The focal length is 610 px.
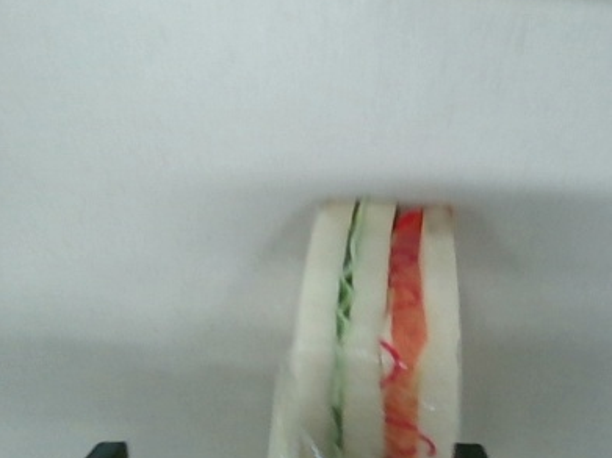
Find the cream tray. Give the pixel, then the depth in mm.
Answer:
(71, 194), 229 mm

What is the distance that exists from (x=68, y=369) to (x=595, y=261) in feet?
0.682

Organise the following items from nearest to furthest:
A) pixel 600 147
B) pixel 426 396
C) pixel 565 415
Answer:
pixel 426 396, pixel 600 147, pixel 565 415

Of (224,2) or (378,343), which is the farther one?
(224,2)

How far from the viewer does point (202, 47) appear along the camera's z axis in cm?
21.4

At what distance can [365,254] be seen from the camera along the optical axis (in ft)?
0.621

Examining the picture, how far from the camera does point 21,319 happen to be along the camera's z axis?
0.241 meters

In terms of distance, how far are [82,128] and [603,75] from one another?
0.182 m

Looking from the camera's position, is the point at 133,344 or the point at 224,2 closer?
the point at 224,2

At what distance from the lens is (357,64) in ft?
0.689

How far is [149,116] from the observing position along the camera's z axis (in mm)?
220

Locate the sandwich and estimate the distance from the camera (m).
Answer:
(368, 410), 0.157 m

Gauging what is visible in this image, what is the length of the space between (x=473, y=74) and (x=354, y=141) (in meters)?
0.046

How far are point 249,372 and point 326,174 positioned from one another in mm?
84

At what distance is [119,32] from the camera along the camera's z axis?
0.705ft

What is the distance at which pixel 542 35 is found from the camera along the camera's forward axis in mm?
202

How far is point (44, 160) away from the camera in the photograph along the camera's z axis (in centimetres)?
22.7

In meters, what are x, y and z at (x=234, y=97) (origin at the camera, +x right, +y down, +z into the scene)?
(-0.025, -0.046, 0.216)

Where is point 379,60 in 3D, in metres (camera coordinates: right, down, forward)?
(0.025, -0.057, 0.209)
